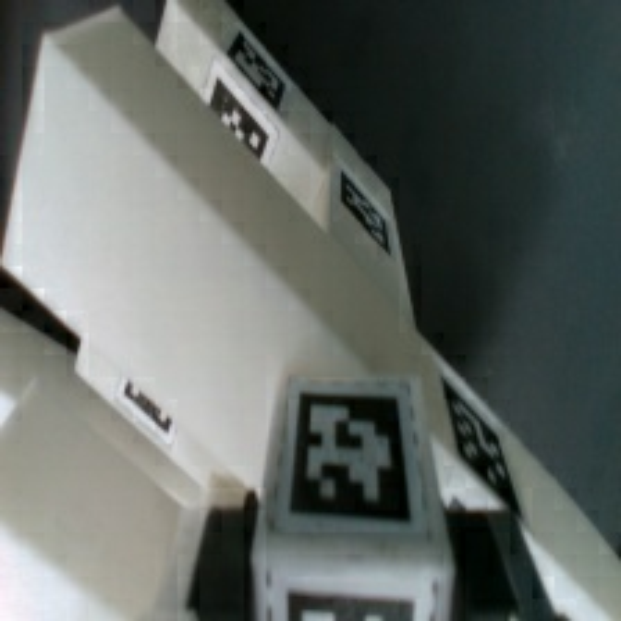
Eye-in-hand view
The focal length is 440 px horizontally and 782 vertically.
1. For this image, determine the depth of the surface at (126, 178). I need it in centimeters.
9.1 cm
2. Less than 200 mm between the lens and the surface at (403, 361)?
Yep
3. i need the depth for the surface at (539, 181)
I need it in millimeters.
185 mm
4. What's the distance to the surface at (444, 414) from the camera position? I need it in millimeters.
102 mm
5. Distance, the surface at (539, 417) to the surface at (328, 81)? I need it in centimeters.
13.6 cm
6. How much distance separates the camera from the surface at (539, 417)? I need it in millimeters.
213 mm
